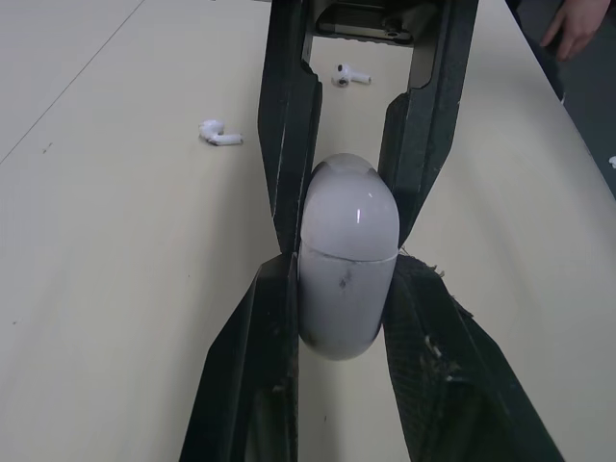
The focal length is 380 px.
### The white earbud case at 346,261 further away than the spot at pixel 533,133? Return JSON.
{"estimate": false}

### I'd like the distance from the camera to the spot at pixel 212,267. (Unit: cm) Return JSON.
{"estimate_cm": 19.6}

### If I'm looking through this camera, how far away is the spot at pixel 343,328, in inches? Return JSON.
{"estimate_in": 3.0}

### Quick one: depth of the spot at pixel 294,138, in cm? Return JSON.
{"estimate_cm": 8.9}

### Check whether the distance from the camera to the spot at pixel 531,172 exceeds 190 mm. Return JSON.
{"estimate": true}

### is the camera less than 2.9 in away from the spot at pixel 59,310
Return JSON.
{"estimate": false}

